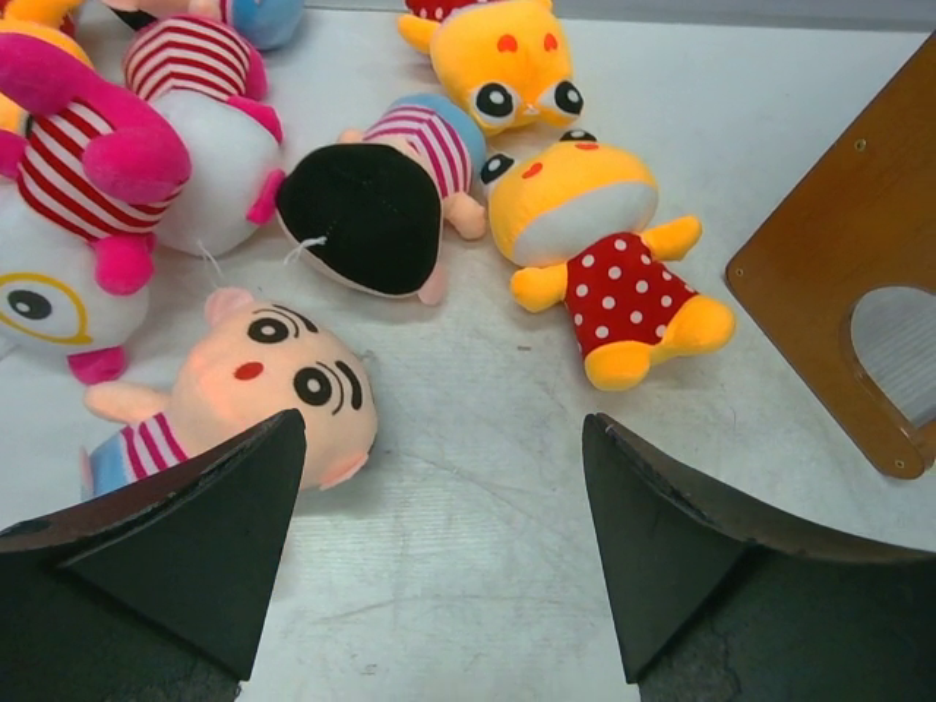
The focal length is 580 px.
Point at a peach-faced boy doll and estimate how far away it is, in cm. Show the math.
Position in the image: (271, 389)
Opposite edges: (85, 397), (370, 384)
Span in the image = √((370 - 85)² + (397 - 384)²) = 285 px
Real span ≈ 15.8 cm
Distance from the camera = focal length · real span / span in the image = 580 · 15.8 / 285 = 32.2 cm
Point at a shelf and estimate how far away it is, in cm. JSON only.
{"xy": [848, 247], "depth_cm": 34.0}
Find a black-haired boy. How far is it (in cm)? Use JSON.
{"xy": [367, 212], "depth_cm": 35.1}
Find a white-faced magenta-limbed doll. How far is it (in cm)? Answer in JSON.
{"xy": [68, 220], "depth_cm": 31.9}
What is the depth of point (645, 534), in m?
0.099
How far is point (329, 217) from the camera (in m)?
0.352
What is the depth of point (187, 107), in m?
0.380
